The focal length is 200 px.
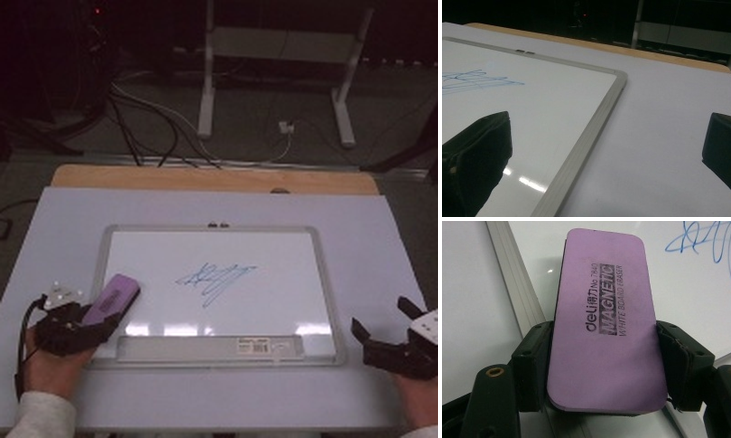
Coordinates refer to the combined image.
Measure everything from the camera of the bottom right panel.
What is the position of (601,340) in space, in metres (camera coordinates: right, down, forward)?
(0.007, 0.005, 0.091)

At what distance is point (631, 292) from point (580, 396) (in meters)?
0.06

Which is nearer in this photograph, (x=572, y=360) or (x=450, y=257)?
(x=572, y=360)

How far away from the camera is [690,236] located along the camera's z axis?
0.724 ft

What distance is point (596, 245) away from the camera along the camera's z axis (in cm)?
12.9

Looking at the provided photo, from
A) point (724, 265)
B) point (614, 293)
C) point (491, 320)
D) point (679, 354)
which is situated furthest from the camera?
point (724, 265)

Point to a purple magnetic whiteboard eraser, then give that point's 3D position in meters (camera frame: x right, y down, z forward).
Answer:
[605,320], at (0.009, -0.005, 0.096)

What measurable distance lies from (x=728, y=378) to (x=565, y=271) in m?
0.09

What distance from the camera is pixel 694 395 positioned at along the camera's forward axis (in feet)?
0.25

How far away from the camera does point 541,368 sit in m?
0.08

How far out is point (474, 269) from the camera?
0.15 m

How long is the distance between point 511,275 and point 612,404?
0.12 meters

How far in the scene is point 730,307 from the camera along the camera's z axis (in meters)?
0.18

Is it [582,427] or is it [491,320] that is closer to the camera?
[582,427]

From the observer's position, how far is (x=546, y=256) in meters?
0.16

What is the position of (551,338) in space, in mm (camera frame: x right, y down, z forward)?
(-17, 4, 94)

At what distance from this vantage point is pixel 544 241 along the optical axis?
0.17m

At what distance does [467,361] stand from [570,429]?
0.07 metres
